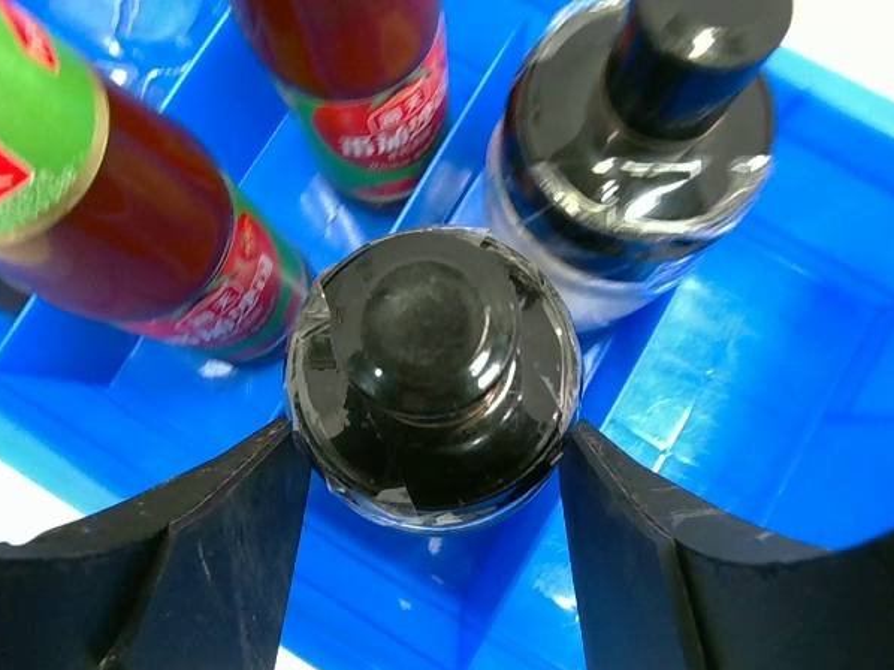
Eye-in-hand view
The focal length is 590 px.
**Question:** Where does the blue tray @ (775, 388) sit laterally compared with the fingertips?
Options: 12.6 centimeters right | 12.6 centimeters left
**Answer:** 12.6 centimeters right

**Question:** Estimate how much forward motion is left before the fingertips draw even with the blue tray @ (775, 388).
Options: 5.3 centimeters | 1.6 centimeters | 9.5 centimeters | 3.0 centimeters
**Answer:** 5.3 centimeters

